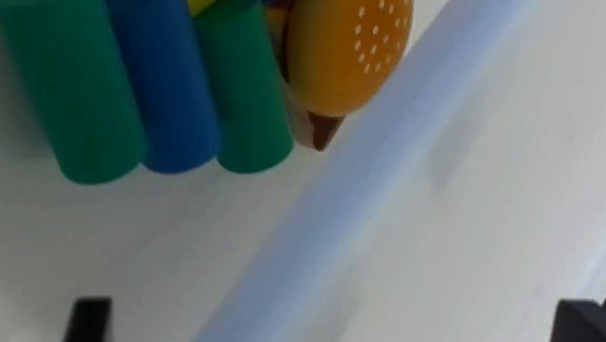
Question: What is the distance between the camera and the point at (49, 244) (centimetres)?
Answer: 25.7

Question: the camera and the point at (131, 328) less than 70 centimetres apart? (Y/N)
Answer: Y

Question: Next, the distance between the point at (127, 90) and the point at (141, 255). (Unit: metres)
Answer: 0.085

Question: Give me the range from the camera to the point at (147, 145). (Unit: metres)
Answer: 0.245

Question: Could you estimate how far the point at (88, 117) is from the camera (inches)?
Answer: 8.7

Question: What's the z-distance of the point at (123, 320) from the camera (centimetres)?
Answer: 29.7

